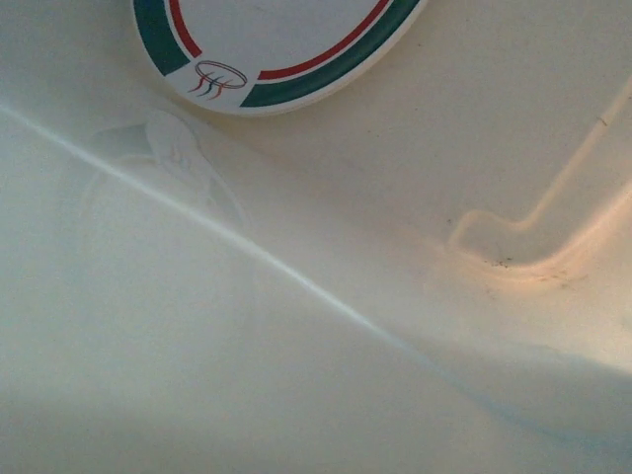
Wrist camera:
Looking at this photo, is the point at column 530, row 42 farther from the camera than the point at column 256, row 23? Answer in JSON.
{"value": false}
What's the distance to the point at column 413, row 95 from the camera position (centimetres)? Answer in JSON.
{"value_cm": 17.8}
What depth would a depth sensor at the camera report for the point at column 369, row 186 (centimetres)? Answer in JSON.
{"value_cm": 18.6}
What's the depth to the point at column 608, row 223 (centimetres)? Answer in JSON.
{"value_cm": 14.6}
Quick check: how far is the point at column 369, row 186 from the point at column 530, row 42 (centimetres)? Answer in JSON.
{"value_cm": 8.9}
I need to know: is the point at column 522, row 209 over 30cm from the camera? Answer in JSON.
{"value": false}
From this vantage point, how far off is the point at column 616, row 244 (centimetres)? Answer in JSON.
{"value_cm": 14.5}
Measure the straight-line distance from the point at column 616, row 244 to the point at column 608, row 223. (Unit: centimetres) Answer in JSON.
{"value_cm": 0.8}
